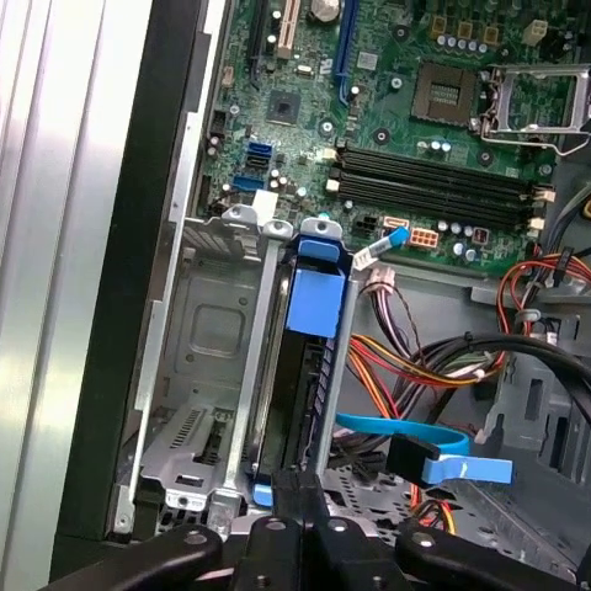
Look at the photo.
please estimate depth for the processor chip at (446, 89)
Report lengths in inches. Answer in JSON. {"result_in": 13.4}
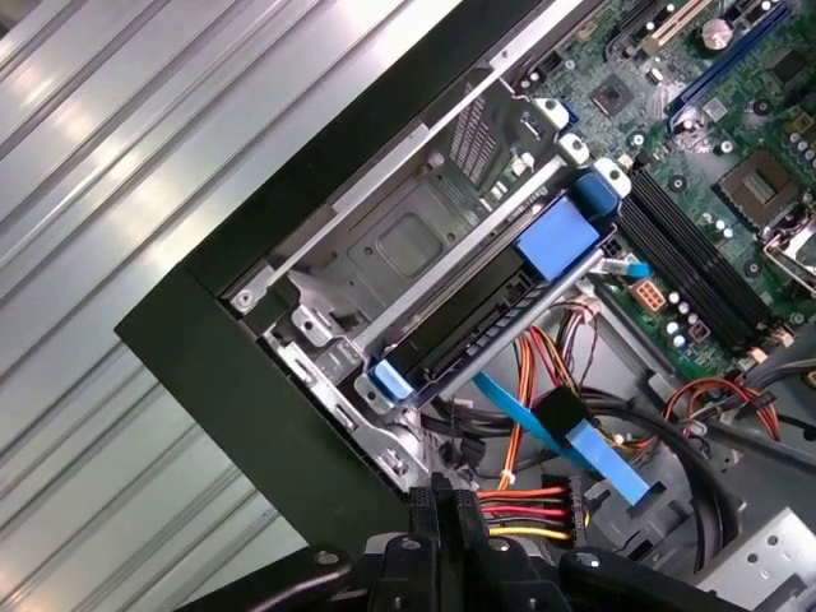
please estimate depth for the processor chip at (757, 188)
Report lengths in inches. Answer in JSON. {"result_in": 12.8}
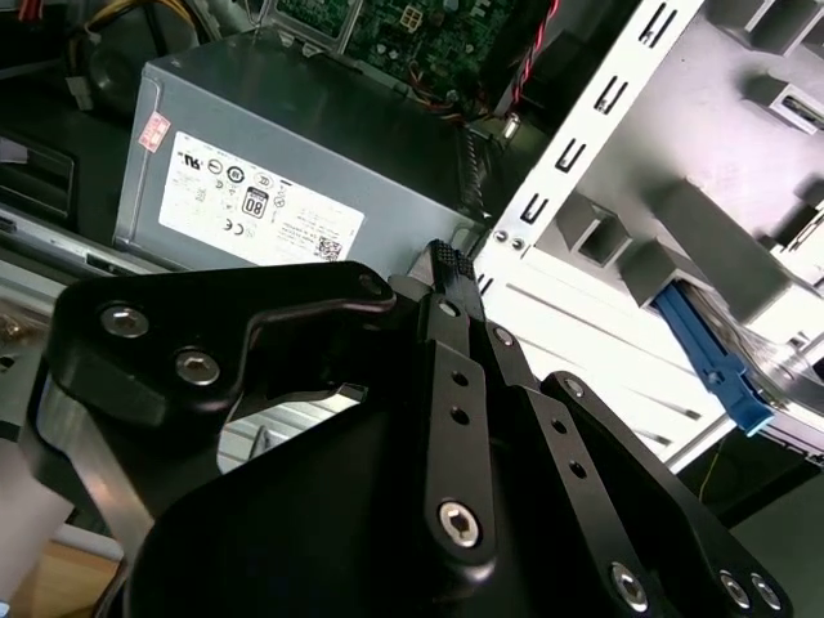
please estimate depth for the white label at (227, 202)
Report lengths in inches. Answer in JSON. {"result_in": 8.1}
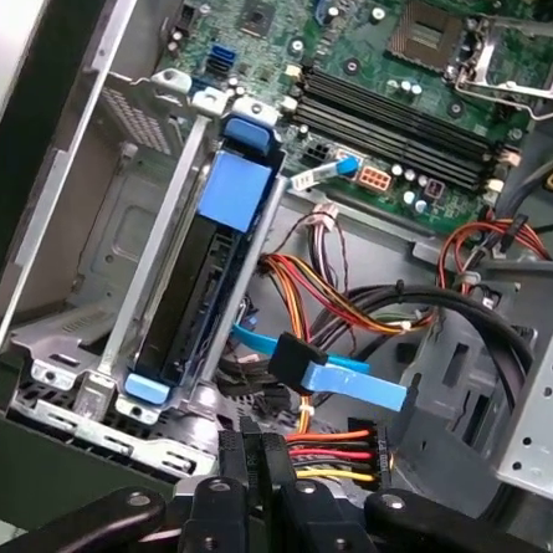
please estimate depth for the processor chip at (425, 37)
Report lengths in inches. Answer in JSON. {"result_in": 12.7}
